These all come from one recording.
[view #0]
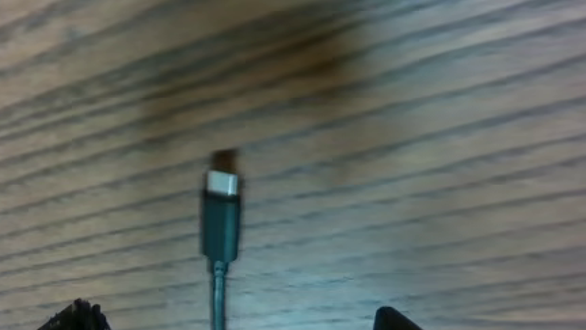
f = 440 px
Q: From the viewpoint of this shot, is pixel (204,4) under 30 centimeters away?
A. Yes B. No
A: A
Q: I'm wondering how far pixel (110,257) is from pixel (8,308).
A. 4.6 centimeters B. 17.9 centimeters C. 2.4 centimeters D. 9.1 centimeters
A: A
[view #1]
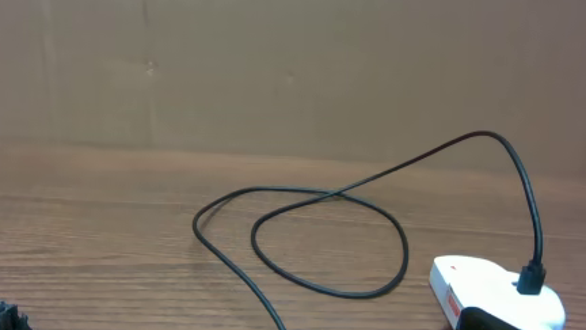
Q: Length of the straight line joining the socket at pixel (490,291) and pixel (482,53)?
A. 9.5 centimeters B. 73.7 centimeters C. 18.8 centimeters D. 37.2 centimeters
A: D
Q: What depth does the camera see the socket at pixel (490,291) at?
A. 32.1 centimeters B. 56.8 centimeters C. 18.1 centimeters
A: A
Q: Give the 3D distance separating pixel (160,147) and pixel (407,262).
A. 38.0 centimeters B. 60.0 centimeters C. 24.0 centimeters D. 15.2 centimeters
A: A
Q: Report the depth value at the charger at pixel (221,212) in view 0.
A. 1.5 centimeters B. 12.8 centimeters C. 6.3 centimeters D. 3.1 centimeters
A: B
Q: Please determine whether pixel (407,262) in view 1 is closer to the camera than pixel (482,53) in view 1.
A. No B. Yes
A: B
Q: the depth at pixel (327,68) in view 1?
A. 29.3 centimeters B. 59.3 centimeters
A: B
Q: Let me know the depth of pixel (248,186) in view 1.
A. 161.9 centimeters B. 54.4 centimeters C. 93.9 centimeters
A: B
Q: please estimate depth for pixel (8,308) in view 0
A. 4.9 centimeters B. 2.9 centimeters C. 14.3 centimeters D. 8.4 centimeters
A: C
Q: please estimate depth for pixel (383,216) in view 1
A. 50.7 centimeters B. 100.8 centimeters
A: A
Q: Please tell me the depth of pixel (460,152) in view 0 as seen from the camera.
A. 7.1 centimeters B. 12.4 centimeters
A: B
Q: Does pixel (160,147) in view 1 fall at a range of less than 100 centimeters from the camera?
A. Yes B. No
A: A
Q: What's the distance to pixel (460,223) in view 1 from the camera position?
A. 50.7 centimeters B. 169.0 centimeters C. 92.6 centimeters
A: A
